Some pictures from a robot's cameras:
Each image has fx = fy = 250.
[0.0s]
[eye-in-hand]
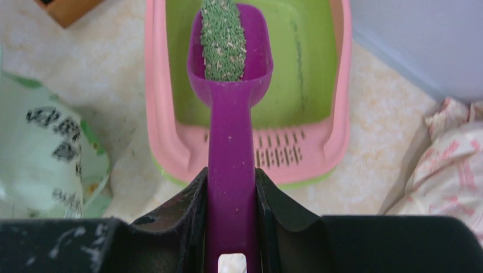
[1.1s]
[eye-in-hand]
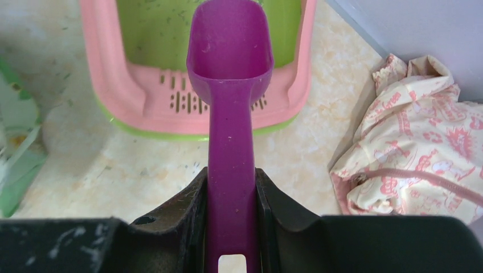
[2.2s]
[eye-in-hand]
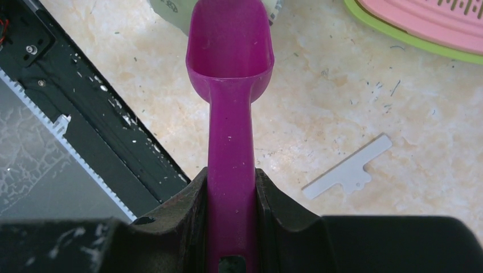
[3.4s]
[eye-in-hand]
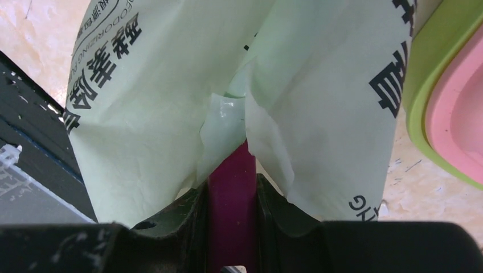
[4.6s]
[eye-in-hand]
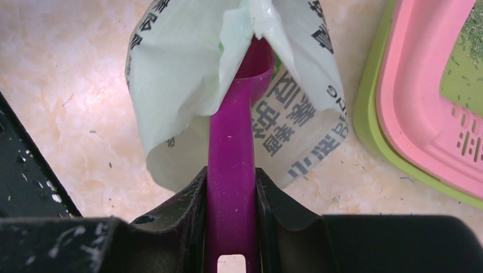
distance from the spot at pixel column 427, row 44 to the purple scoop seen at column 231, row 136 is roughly 205 millimetres
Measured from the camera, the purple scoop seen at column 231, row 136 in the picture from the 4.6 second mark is 121 millimetres away.
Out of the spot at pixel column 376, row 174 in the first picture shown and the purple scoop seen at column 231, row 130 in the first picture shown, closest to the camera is the purple scoop seen at column 231, row 130 in the first picture shown.
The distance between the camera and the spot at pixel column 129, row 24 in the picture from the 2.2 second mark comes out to 361 millimetres.
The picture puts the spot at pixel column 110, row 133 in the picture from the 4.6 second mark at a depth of 296 millimetres.
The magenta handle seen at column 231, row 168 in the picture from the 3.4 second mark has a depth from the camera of 110 millimetres.
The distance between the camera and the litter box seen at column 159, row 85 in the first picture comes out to 293 millimetres.
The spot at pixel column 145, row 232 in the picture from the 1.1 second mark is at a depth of 42 millimetres.
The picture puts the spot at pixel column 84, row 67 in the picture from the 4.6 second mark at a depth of 298 millimetres.
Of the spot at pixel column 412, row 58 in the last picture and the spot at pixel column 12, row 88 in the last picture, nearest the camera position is the spot at pixel column 412, row 58 in the last picture.
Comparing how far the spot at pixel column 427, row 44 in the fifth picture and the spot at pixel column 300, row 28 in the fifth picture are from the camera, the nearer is the spot at pixel column 300, row 28 in the fifth picture.
